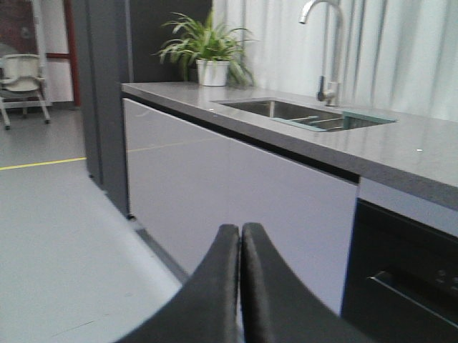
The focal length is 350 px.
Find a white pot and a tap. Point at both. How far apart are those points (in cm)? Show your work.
White pot: pixel (212, 71), depth ≈ 187.8 cm
Tap: pixel (330, 96), depth ≈ 136.5 cm
Offset across the image ≈ 51.2 cm
Depth offset = 187.8 - 136.5 = 51.3 cm
Total distance = sqrt(offset across the image^2 + depth offset^2) = sqrt(51.2^2 + 51.3^2) = 72.5 cm
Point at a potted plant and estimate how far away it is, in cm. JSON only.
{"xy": [207, 46], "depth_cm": 182.1}
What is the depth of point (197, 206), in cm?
140.0
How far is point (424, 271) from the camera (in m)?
0.687
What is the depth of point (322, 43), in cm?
159.6
